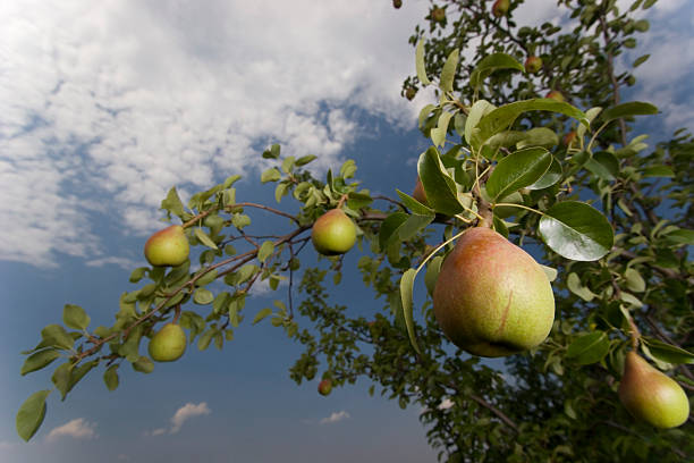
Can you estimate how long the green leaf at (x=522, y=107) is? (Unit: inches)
My estimate is 2.7 in.
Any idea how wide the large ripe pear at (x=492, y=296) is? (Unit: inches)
2.8 in wide.
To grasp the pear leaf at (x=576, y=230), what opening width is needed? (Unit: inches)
Best guess: 1.5 in.
